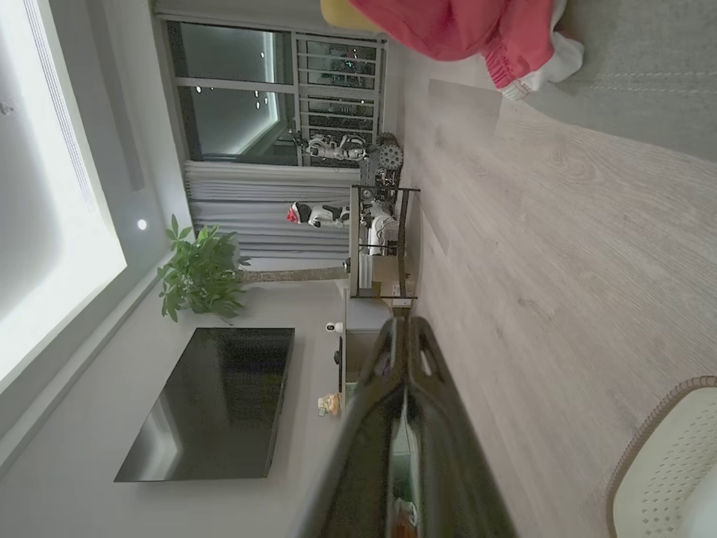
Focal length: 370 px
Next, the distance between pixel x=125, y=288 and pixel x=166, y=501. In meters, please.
2.16 m

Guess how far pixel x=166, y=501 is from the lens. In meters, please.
2.03 m

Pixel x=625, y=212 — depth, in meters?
0.62 m

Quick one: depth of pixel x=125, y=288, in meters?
3.60 m

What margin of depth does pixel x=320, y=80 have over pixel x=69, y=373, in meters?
0.87 m

